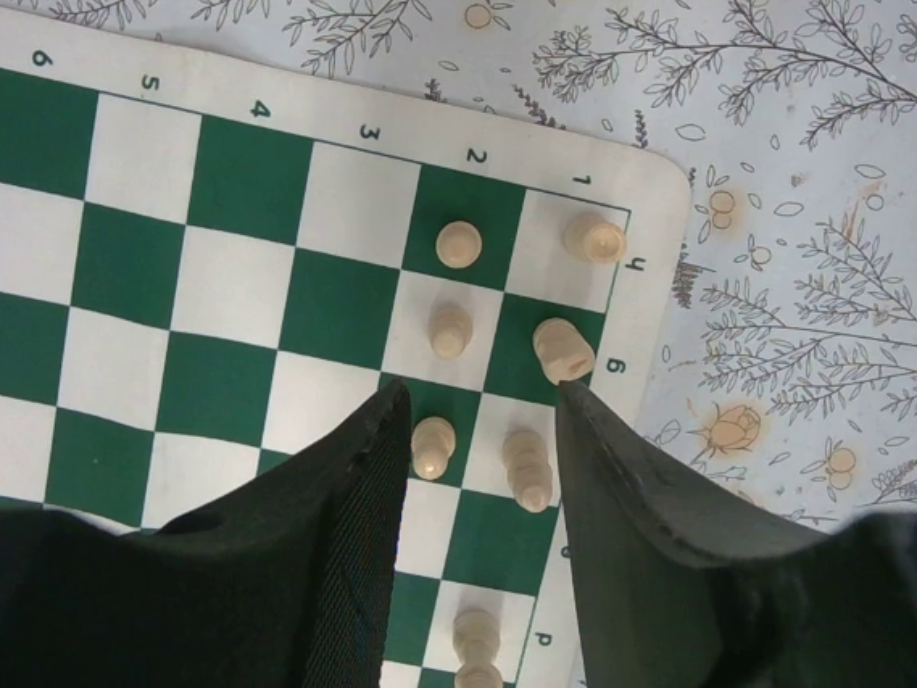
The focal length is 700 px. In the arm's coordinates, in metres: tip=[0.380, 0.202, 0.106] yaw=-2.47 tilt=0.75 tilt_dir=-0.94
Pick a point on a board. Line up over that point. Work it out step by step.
Board: pixel (176, 281)
Going straight down, the gripper lands at: (477, 328)
Offset right in the picture ≈ -0.104 m
Offset up in the picture ≈ 0.017 m
Picture right, in the arm's axes = (cos(yaw), sin(yaw)) = (cos(-2.47), sin(-2.47)) = (-0.783, -0.622)
Picture up, in the arm's axes = (-sin(yaw), cos(yaw)) = (0.622, -0.783)
Move = offset right * picture right + offset up * picture up = -0.104 * (-0.783, -0.622) + 0.017 * (0.622, -0.783) = (0.092, 0.051) m
New position = tip + move = (0.380, 0.202) + (0.092, 0.051) = (0.472, 0.253) m
Length of the move = sqrt(0.092^2 + 0.051^2) = 0.105 m
Lined up before the move (within 0.02 m)? 0.105 >= 0.02, so no
